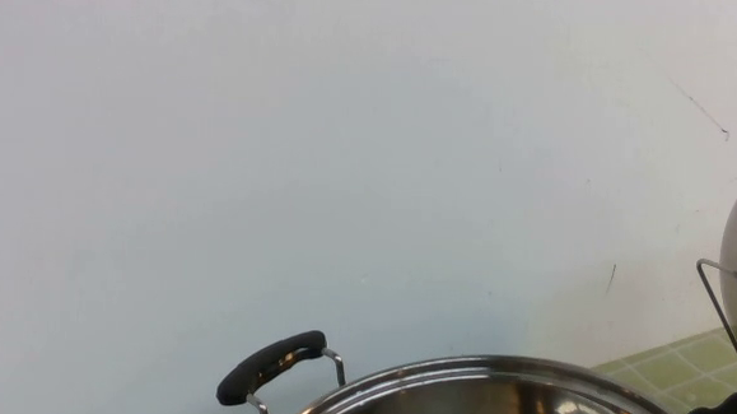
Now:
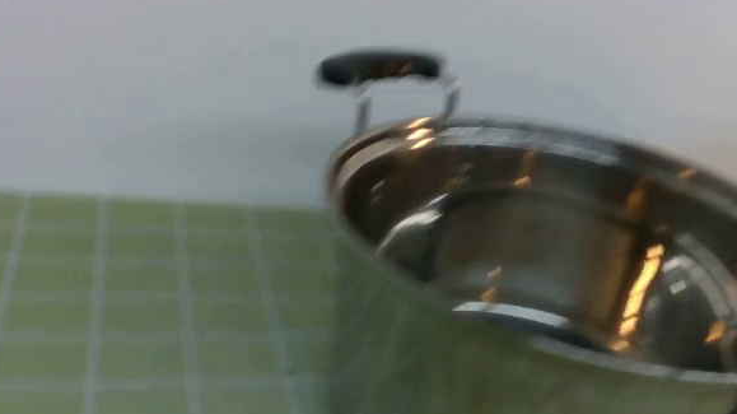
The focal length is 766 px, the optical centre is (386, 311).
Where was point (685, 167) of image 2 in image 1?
[541, 364]
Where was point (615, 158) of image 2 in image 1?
[481, 373]
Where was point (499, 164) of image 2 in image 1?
[386, 409]
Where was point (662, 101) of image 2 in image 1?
[514, 271]
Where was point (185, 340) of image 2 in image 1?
out of view
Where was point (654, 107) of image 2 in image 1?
[510, 278]
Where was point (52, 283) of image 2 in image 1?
out of view
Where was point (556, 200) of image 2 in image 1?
out of view
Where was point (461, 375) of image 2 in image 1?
out of view
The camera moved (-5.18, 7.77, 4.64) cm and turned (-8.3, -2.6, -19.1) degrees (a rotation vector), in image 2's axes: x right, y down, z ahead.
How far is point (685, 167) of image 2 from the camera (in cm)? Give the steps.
In image 1: (541, 364)
Lens distortion: small
Corrected for the turn = (541, 364) rotated by (8.3, 2.6, 19.1) degrees = (568, 309)
Disparity in y = 309 - 167 = 142 px
Pixels from centre = 309 - 311 = -2 px
Depth = (focal length · move down - pixels from centre · move ahead) / disparity = (766 · 7.77 - (-2) · 4.64) / 142 = (5951.82 - (-9.28)) / 142 = 5961.1 / 142 = 42.0 cm
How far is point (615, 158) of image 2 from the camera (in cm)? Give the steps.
In image 1: (481, 373)
Lens distortion: small
Corrected for the turn = (481, 373) rotated by (8.3, 2.6, 19.1) degrees = (508, 297)
Disparity in y = 297 - 158 = 139 px
Pixels from centre = 297 - 311 = -14 px
Depth = (focal length · move down - pixels from centre · move ahead) / disparity = (766 · 7.77 - (-14) · 4.64) / 139 = (5951.82 - (-64.96)) / 139 = 6016.78 / 139 = 43.3 cm
